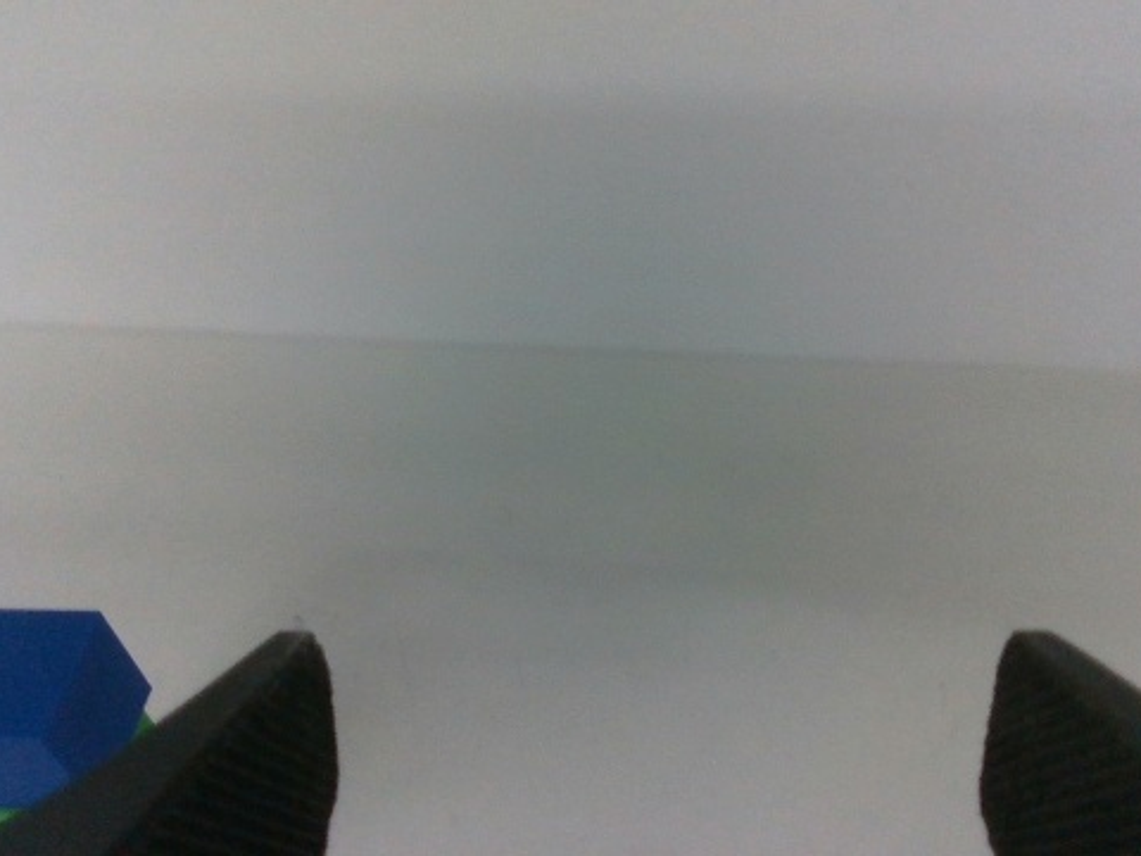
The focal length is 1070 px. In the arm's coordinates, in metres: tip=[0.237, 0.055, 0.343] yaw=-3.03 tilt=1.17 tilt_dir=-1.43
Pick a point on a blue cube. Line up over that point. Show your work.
Blue cube: pixel (22, 700)
Where the gripper would land: below the picture
Error right in the picture: about -0.199 m
Error up in the picture: about 0.120 m
Picture right, in the arm's axes = (cos(yaw), sin(yaw)) = (cos(-3.03), sin(-3.03)) = (-0.994, -0.111)
Picture up, in the arm's axes = (-sin(yaw), cos(yaw)) = (0.111, -0.994)
Move = error right * picture right + error up * picture up = -0.199 * (-0.994, -0.111) + 0.120 * (0.111, -0.994) = (0.211, -0.097) m
Target = tip + move = (0.237, 0.055) + (0.211, -0.097) = (0.448, -0.042) m
Distance to move = sqrt(0.211^2 + (-0.097)^2) = 0.232 m
Lined up already (within 0.02 m)? 0.232 >= 0.02, so no
